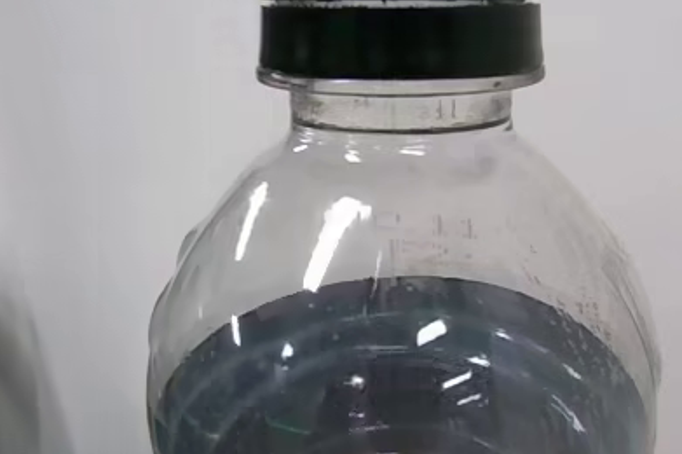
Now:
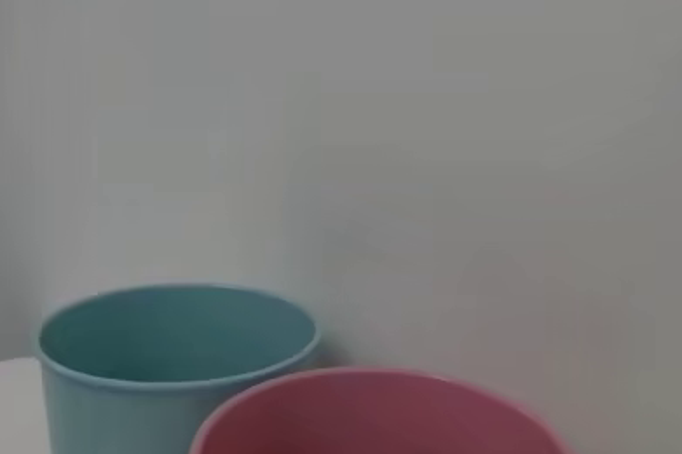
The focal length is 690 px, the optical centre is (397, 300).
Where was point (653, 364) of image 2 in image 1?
out of view
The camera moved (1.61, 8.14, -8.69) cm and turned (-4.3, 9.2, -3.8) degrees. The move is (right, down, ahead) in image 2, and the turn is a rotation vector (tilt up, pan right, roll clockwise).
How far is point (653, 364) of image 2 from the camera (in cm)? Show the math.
In image 1: out of view, so can't triangulate
Depth by eye: about 30.9 cm
